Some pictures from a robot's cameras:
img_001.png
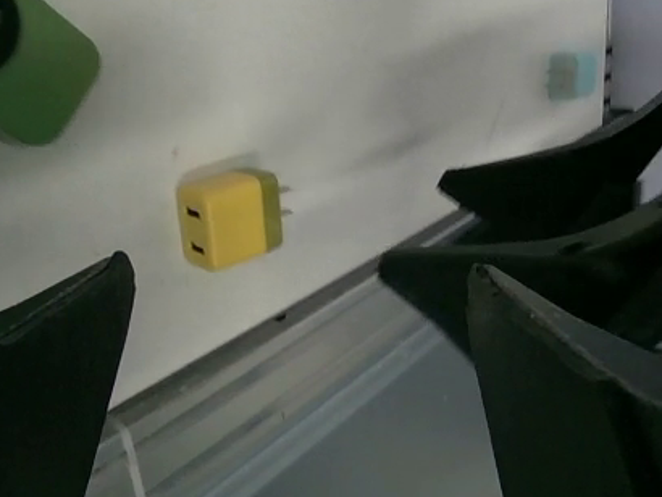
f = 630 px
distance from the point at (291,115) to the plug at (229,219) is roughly 80 millimetres
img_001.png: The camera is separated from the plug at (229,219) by 296 millimetres.
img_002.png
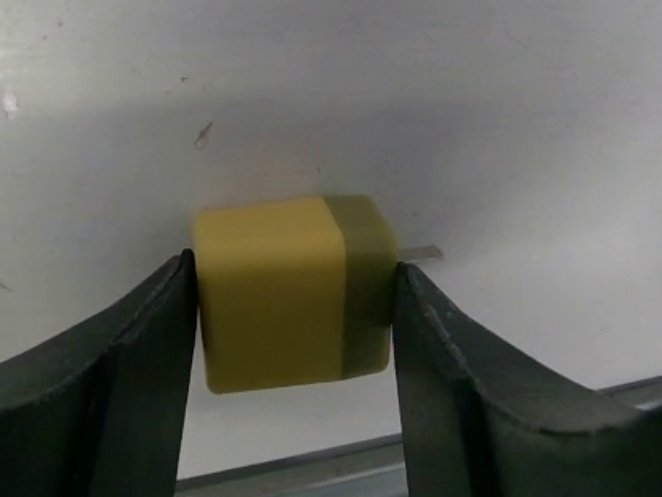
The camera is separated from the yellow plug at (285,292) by 138 millimetres.
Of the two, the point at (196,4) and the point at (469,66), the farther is the point at (469,66).
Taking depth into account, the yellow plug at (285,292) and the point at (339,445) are 90 millimetres apart.
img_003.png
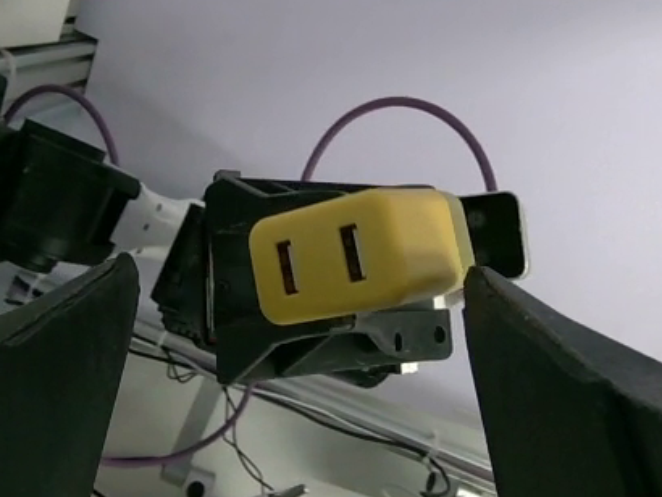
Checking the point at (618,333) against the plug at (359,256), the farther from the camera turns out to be the point at (618,333).
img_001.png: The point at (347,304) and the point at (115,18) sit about 231 millimetres from each other.
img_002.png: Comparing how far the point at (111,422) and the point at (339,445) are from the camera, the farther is the point at (339,445).
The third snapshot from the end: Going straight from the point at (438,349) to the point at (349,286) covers 138 millimetres.
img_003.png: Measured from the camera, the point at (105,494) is 919 millimetres away.
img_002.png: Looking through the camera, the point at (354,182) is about 159 millimetres away.
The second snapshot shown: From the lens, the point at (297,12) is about 133 millimetres away.
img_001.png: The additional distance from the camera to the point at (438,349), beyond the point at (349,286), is 101 millimetres.
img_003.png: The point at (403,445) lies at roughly 803 millimetres from the camera.
